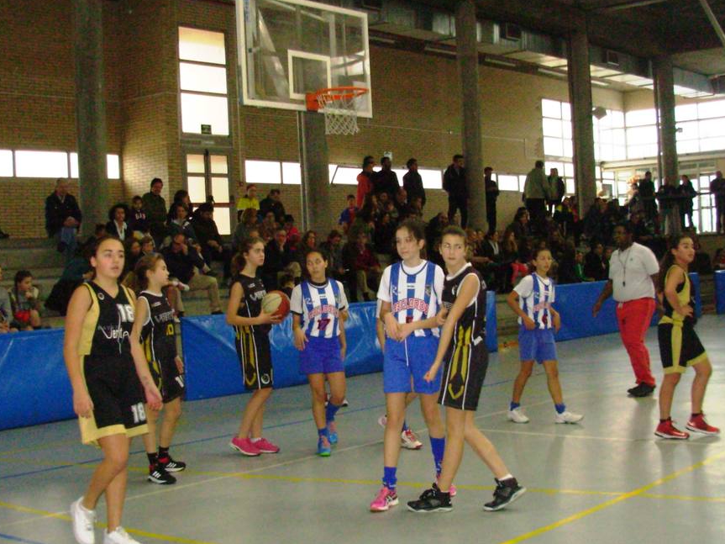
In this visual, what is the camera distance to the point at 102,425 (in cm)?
553

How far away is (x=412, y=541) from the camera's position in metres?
5.70

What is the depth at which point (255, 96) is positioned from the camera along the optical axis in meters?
13.6

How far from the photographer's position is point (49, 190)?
935 inches

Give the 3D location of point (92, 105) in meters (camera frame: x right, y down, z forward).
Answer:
(-4.69, -2.89, 17.24)

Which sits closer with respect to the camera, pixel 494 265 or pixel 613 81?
pixel 494 265

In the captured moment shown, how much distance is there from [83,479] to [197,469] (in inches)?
36.5

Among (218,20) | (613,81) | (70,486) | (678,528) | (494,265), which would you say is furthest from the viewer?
(613,81)

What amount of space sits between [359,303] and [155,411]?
10058 millimetres

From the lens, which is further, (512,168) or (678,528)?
(512,168)

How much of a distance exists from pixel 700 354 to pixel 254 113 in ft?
66.9

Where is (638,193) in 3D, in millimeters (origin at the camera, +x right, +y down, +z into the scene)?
(7621, -2149, 27465)

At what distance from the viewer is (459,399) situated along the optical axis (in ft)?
20.0

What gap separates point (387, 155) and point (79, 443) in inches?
470

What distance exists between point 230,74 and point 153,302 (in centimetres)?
1920

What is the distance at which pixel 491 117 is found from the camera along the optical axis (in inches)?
1409

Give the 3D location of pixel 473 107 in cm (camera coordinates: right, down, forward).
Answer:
(273, -406, 2459)

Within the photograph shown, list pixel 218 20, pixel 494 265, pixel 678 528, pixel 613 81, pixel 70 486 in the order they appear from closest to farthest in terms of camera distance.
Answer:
pixel 678 528 → pixel 70 486 → pixel 494 265 → pixel 218 20 → pixel 613 81

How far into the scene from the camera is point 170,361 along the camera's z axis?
8047 millimetres

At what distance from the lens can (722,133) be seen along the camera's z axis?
4232cm

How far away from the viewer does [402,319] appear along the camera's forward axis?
21.3 feet

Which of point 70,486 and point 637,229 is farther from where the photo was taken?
point 637,229

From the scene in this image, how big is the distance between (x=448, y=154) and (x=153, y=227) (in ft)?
60.6
